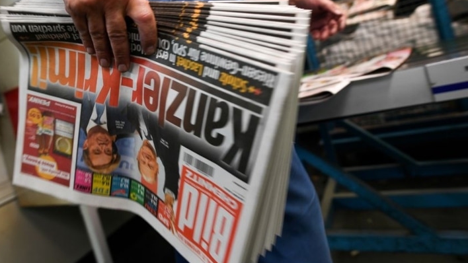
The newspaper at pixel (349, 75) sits 114.6 centimeters from the camera.
